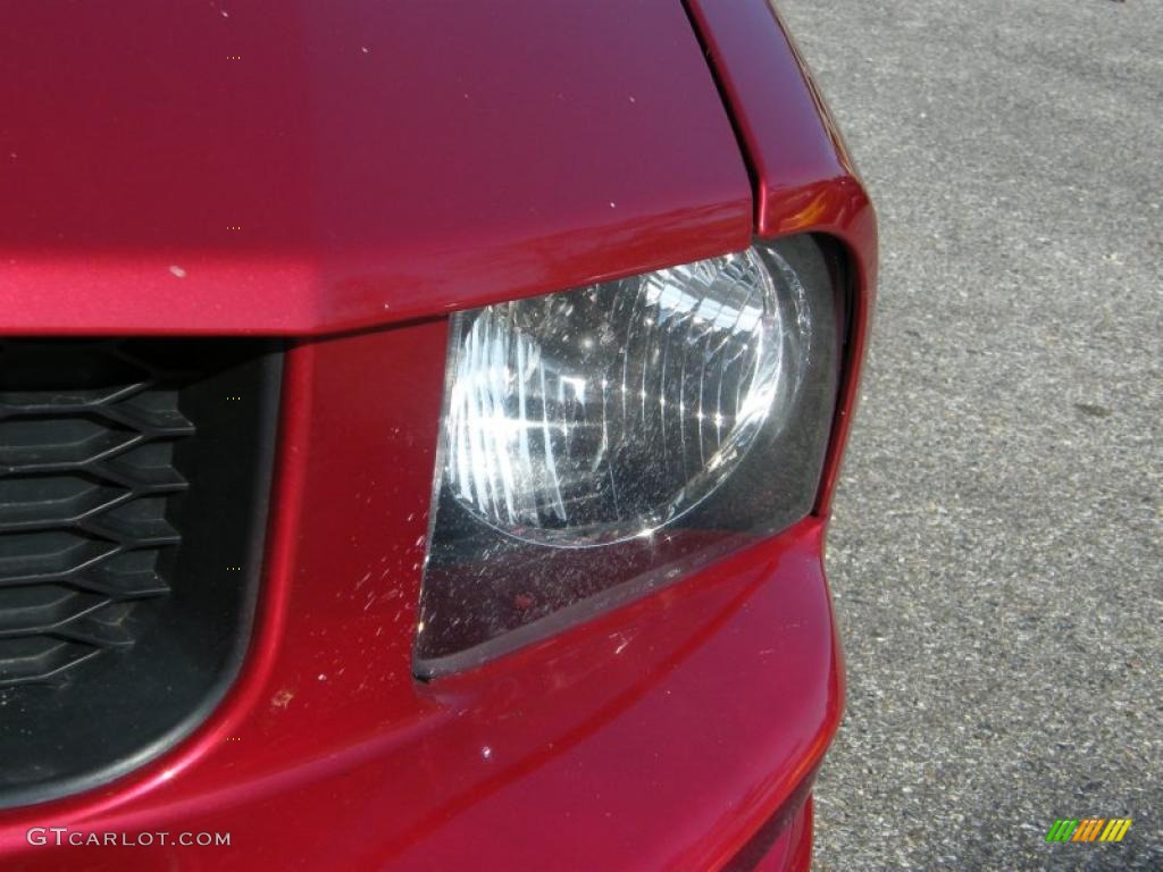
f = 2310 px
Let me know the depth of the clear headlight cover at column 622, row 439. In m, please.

Approximately 1.38 m

